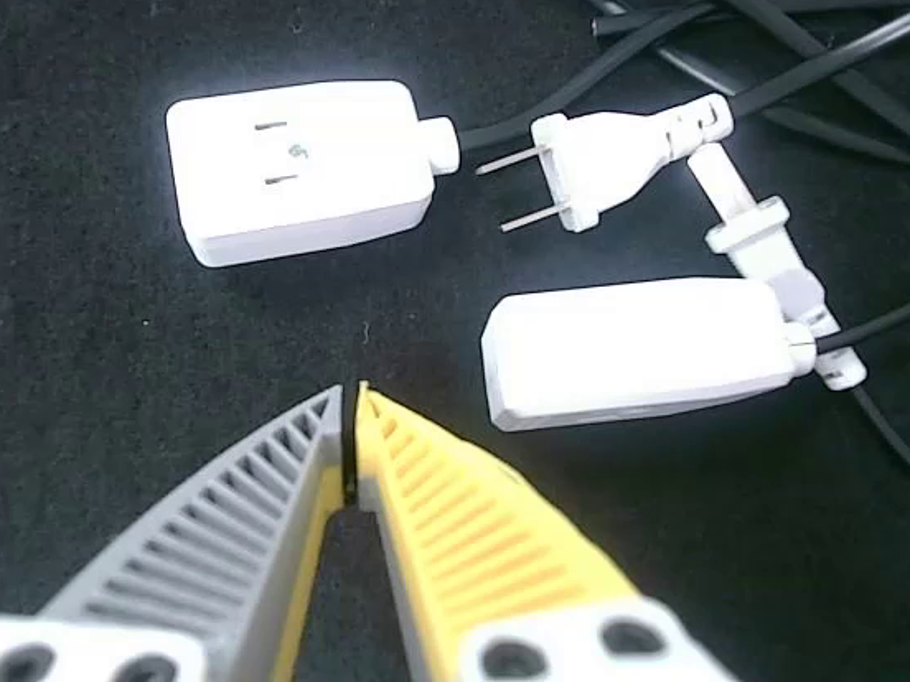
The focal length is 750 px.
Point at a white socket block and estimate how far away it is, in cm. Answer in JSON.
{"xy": [297, 183], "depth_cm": 14.3}
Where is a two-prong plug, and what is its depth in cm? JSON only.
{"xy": [602, 177], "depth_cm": 14.9}
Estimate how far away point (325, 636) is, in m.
0.14
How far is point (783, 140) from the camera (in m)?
0.16
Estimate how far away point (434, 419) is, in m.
0.15
